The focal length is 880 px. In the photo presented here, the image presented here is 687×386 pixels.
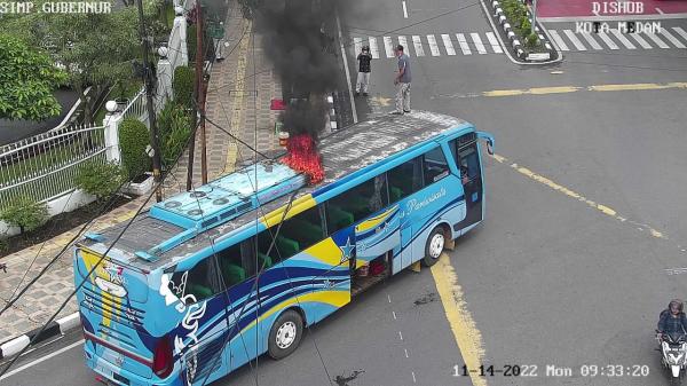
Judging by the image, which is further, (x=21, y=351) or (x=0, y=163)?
(x=0, y=163)

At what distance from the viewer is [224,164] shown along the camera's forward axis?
18297 millimetres

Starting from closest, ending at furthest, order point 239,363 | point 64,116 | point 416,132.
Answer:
point 239,363 → point 416,132 → point 64,116

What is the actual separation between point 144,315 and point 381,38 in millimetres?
18388

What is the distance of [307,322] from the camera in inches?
478

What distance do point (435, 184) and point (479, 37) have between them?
46.8 feet

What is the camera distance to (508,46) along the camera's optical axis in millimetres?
26062

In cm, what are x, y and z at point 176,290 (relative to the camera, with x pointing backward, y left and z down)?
(-1019, 193, 113)

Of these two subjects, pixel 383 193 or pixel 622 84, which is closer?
pixel 383 193

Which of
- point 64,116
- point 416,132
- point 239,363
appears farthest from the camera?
point 64,116

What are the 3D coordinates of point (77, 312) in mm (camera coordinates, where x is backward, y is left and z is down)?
(-13023, 3942, 1763)

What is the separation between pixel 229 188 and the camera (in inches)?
468

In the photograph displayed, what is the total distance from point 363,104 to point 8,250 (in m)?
9.64

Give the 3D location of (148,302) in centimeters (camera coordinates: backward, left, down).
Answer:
(-998, 221, 125)

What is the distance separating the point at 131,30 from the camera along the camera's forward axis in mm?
18500

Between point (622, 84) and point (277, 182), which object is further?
point (622, 84)

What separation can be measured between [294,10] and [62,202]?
19.7ft

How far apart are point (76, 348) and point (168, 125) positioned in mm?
7453

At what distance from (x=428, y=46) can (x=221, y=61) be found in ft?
20.4

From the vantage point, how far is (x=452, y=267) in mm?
14414

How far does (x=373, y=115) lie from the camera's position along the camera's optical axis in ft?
68.6

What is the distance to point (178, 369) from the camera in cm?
1042

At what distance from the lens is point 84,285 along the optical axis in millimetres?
10758
